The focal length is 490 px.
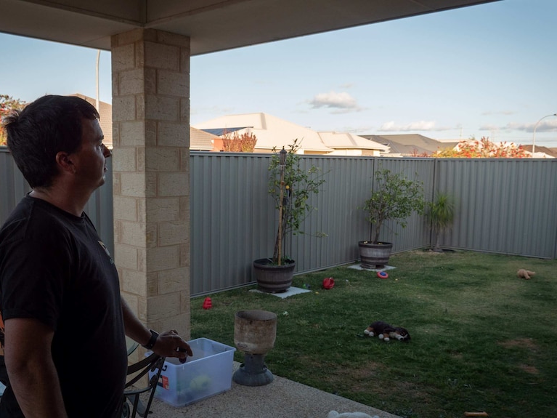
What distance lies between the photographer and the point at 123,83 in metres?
3.40

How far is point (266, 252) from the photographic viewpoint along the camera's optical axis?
23.8 feet

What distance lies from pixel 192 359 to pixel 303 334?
5.63 ft

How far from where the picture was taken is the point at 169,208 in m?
3.47

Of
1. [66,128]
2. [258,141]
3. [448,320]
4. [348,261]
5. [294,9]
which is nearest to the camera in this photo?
[66,128]

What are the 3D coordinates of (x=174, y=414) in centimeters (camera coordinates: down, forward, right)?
(132, 314, -67)

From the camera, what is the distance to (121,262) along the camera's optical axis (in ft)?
11.6

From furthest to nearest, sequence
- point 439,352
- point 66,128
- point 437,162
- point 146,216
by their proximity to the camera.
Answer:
point 437,162
point 439,352
point 146,216
point 66,128

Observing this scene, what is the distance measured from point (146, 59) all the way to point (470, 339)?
3.99 metres

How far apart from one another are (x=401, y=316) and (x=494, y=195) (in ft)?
18.6

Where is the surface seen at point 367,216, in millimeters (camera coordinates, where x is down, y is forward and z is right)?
(135, 9102, 1643)

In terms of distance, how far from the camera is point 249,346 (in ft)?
11.6

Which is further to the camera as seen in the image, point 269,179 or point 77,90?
point 77,90

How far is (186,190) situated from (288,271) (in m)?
3.23

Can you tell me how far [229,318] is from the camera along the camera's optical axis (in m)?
5.41

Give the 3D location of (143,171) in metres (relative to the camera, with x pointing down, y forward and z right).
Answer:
(-0.25, 3.29, -0.91)

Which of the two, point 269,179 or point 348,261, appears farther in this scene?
point 348,261

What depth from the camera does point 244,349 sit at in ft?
11.7

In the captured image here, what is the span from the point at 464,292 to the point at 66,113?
6.59 meters

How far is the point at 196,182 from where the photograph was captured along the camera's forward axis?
20.5 ft

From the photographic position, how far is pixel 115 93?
3.45m

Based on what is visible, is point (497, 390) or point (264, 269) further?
point (264, 269)

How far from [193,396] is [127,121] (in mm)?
1938
